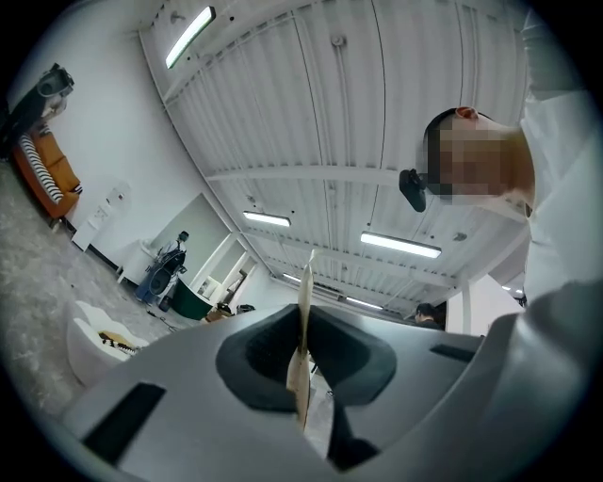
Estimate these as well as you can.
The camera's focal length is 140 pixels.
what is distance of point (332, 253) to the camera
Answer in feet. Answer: 10.2 ft
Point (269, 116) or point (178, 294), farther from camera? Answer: point (178, 294)
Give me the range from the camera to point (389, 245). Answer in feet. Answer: 6.0 ft
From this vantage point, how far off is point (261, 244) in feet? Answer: 15.4 ft
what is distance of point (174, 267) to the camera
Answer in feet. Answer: 6.6 ft
